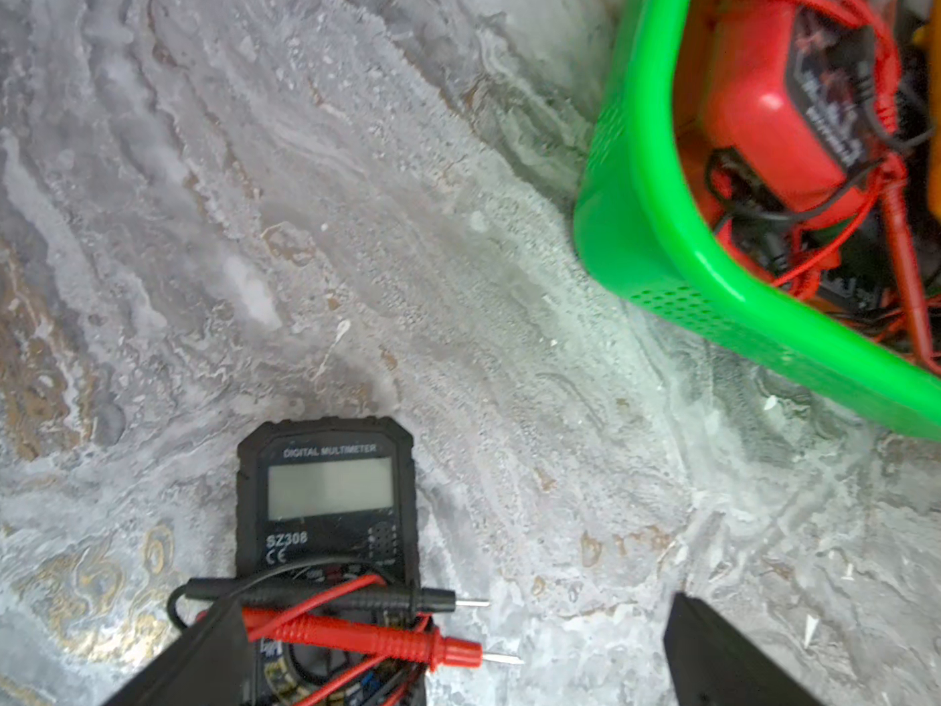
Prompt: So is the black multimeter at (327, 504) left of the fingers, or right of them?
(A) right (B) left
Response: (B)

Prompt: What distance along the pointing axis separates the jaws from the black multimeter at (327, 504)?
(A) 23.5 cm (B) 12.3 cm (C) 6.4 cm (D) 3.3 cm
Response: (C)

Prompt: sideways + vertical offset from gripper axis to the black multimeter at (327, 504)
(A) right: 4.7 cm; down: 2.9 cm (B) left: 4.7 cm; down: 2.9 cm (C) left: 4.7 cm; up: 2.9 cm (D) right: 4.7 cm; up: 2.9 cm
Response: (B)

